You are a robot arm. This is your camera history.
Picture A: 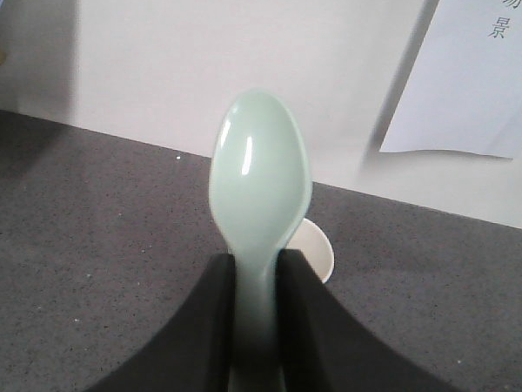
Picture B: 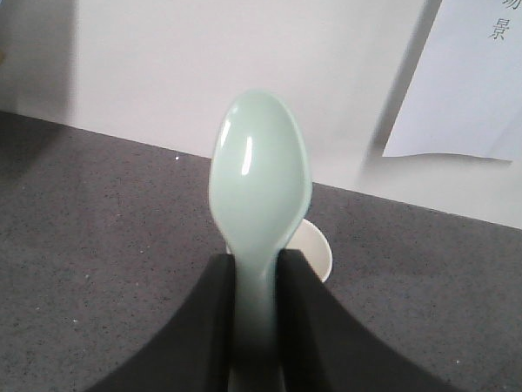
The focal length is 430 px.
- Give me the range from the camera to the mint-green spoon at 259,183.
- 12.1cm
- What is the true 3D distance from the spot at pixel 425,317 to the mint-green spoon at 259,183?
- 42.0cm
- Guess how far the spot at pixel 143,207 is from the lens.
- 55.6cm
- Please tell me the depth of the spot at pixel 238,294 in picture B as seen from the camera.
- 11.0cm
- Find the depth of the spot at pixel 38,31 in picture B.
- 58.1cm
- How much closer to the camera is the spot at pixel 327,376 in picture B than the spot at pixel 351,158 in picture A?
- 58.2cm
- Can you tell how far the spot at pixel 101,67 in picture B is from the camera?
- 60.3cm
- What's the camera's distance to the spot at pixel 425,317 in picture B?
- 47.8cm
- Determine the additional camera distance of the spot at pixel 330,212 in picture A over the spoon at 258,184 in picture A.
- 46.3cm
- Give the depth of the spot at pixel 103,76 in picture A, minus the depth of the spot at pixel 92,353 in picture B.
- 21.4cm
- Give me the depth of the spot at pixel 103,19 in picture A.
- 56.1cm
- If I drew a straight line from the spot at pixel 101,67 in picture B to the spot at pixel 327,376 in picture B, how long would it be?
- 62.4cm
